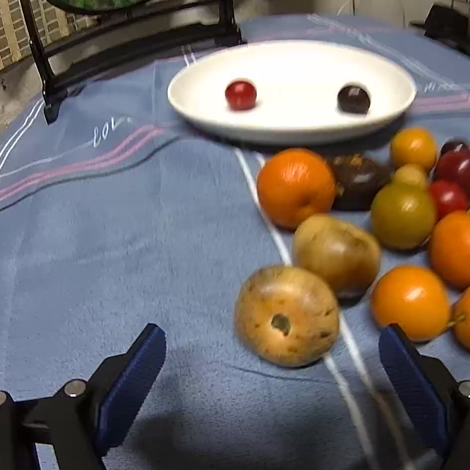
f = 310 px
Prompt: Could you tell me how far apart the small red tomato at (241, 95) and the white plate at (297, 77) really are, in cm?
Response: Best guess: 10.9 cm.

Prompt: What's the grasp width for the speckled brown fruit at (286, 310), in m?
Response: About 0.044 m.

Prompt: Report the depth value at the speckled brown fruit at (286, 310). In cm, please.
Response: 11.7 cm.

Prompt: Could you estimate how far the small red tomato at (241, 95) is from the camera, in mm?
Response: Maybe 263 mm.

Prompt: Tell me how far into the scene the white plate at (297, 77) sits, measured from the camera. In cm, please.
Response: Depth: 33.1 cm.

